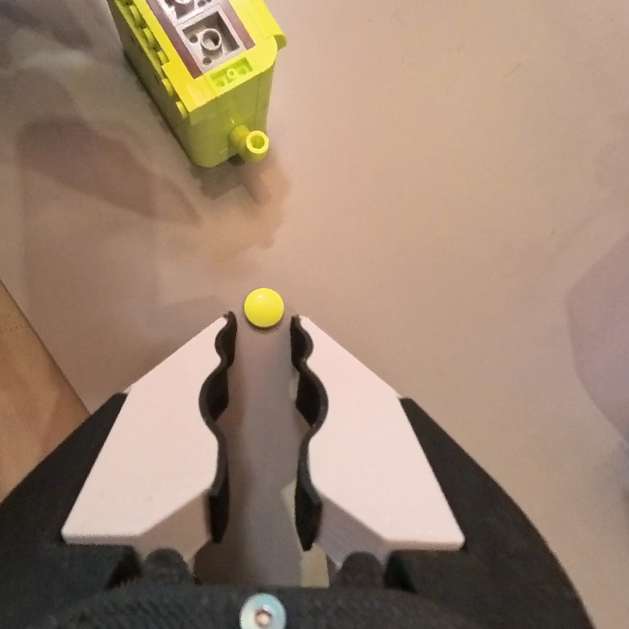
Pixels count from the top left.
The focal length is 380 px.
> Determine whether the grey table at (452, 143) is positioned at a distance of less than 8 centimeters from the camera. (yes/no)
No
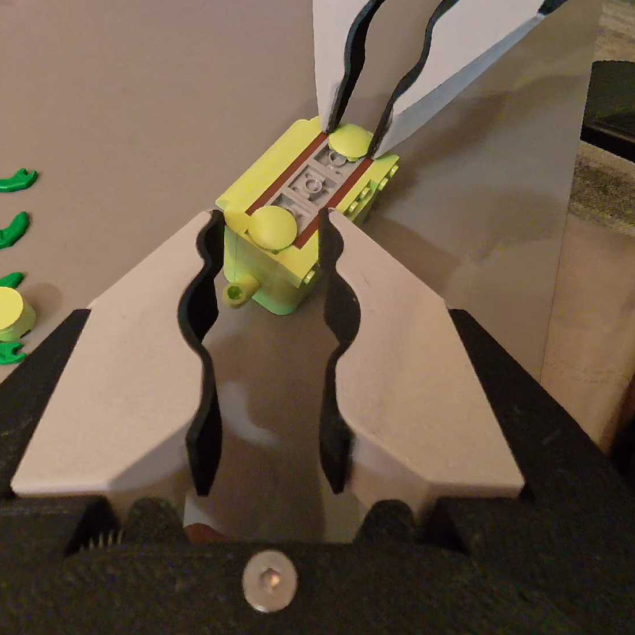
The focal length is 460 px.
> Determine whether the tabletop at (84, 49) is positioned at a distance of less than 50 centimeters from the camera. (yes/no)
Yes
